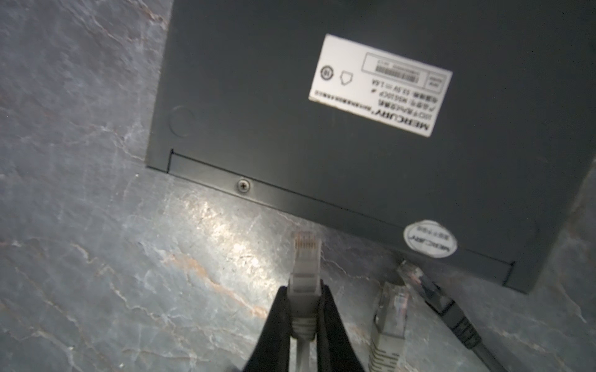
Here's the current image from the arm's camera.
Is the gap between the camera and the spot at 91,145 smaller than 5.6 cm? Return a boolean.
false
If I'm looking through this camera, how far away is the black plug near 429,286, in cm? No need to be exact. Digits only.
10
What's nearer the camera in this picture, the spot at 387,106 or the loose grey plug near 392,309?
spot at 387,106
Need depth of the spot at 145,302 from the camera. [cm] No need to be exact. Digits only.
12
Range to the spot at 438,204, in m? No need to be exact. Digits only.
0.08
